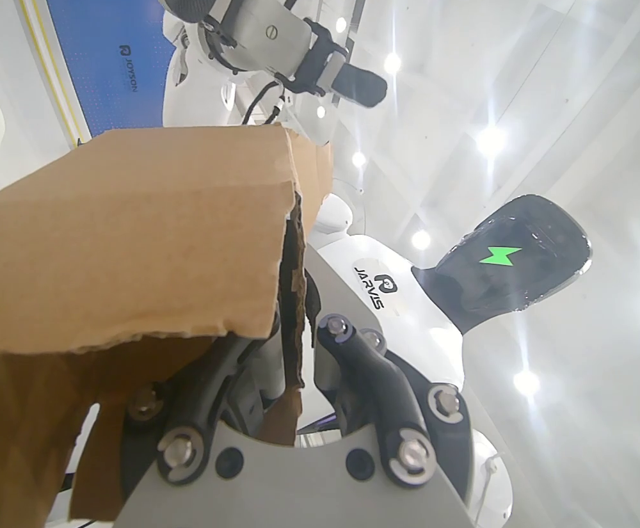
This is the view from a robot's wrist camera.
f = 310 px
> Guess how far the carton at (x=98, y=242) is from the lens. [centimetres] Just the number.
7
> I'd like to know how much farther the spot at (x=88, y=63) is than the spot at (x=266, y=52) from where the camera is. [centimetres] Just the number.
203
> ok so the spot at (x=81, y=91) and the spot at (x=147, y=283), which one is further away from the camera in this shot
spot at (x=81, y=91)
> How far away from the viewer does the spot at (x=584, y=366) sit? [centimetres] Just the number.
295
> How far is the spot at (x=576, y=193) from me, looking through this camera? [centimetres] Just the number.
278
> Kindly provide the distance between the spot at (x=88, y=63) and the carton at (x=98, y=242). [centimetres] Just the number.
332
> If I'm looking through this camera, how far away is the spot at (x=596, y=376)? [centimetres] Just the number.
286
